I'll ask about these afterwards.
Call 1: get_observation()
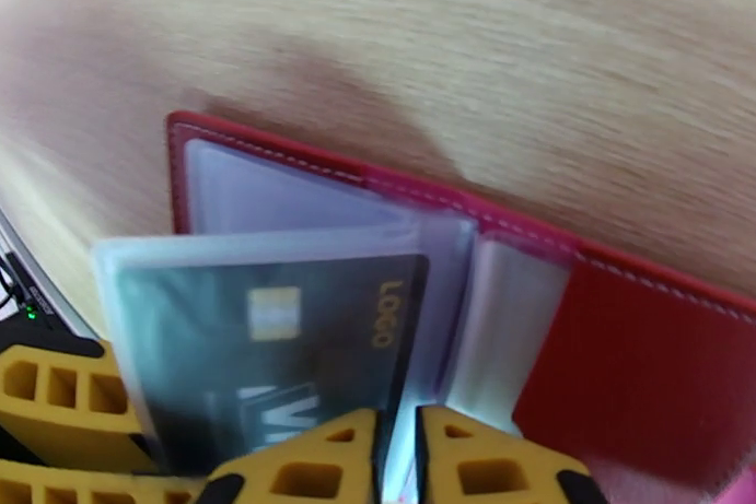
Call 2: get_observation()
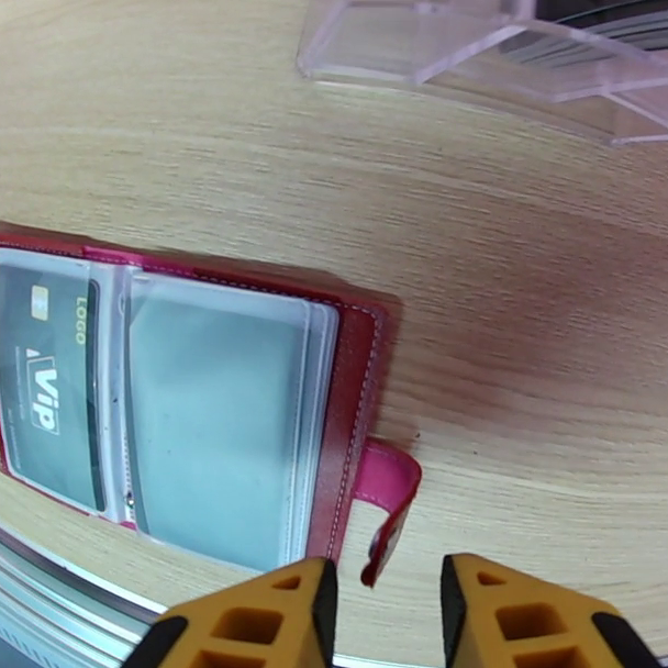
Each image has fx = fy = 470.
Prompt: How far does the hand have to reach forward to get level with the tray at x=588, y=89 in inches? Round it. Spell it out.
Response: three inches

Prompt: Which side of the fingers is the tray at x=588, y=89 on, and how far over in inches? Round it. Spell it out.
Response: right: two inches

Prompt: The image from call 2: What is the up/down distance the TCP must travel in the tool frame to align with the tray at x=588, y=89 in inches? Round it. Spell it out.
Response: up: four inches

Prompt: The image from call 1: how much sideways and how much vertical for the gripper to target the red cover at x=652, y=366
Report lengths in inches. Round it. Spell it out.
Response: right: two inches; up: one inch

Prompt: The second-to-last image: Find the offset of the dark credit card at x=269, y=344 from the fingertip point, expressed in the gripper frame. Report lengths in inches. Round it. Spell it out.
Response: left: one inch; up: one inch; forward: zero inches

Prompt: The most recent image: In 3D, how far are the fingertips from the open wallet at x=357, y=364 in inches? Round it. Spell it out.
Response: two inches

